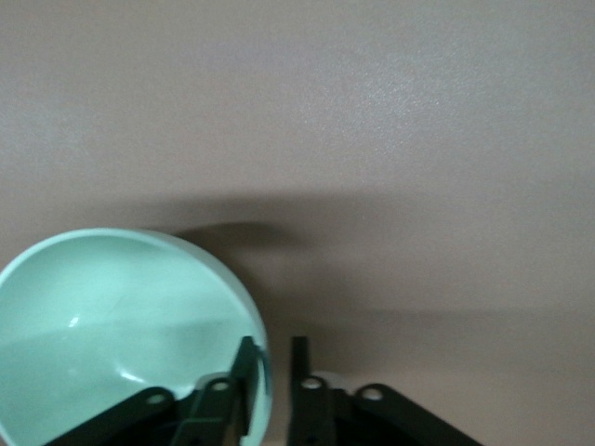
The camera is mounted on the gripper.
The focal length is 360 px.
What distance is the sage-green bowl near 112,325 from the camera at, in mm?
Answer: 190 mm.
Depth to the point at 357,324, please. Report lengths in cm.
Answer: 19.7 cm.
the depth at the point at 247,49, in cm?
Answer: 17.7 cm.
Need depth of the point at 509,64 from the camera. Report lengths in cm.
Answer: 16.8 cm.
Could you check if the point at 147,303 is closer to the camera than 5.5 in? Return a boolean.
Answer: False
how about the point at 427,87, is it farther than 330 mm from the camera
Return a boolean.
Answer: False
